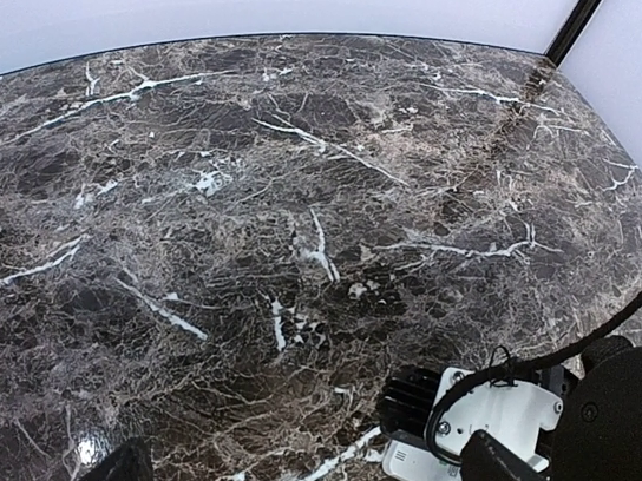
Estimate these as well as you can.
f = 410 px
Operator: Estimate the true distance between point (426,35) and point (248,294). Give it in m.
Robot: Approx. 0.553 meters
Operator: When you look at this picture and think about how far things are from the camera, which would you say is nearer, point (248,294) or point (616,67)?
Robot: Point (248,294)
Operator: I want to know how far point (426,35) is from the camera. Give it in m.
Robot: Approx. 0.615 meters
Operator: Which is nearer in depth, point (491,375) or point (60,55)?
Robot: Point (491,375)
